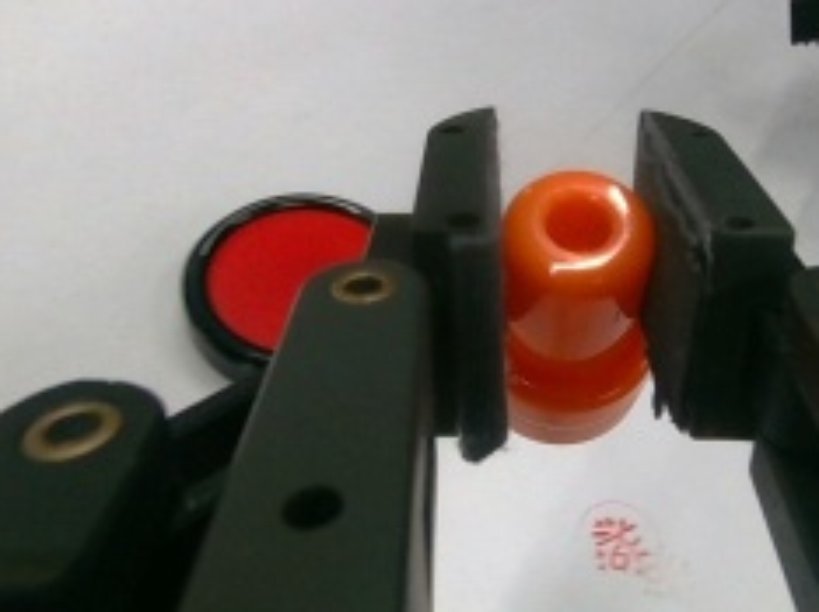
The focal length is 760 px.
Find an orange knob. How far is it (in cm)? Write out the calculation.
Location: (579, 225)
Endpoints: (579, 173), (579, 438)
Apparent span = 438 - 173 = 265 px
Actual span ≈ 3.7 cm
Depth = focal length * actual span / apparent span = 760 * 3.7 / 265 = 10.6 cm
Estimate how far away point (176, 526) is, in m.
0.06
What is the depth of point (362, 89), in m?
0.31
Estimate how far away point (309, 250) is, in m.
0.23
